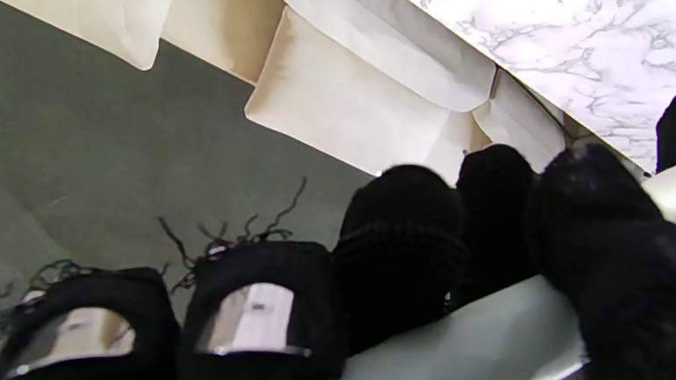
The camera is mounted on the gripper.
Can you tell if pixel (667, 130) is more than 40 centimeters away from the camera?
Nope.
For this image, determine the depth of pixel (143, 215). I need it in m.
0.552 meters.
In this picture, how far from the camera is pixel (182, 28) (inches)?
21.5 inches.
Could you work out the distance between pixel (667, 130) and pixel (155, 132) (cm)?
48.2 centimeters.
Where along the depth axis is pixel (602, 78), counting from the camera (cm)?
54.8 centimeters.
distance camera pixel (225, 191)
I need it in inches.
24.1 inches.
